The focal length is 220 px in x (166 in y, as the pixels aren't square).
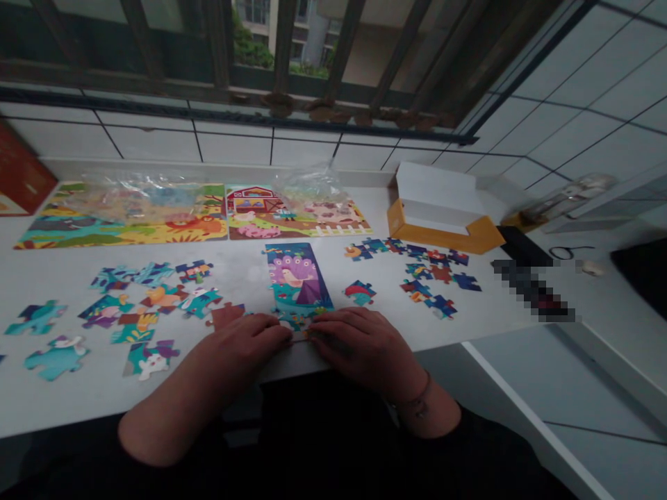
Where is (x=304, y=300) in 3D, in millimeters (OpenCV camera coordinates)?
(-47, 105, 346)

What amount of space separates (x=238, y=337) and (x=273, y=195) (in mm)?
422

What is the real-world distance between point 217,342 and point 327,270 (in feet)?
0.763

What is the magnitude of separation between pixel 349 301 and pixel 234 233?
0.267m

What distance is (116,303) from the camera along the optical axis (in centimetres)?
26.0

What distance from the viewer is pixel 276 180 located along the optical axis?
488mm

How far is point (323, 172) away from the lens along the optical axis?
541 mm

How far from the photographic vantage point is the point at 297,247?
42.3 centimetres

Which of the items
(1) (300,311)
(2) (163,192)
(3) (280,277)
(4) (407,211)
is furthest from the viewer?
(4) (407,211)

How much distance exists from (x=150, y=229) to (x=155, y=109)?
0.275m

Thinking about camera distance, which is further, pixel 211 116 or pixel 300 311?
pixel 211 116

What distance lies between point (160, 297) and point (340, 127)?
53.9 centimetres

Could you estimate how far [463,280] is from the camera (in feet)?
1.571

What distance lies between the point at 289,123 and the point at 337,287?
1.425 ft

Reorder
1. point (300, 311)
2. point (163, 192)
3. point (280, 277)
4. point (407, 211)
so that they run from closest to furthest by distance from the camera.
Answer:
point (300, 311) < point (280, 277) < point (163, 192) < point (407, 211)

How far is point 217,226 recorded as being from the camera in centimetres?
40.3

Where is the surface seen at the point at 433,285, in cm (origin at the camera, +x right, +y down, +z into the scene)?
(18.3, 8.9, 44.7)

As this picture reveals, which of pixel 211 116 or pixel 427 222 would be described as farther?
pixel 427 222

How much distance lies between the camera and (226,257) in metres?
0.364

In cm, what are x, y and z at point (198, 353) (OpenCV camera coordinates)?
(-13.6, 13.9, 20.6)

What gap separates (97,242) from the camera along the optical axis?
31.1 centimetres

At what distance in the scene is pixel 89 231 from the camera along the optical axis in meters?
0.319

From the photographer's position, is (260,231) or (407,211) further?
(407,211)
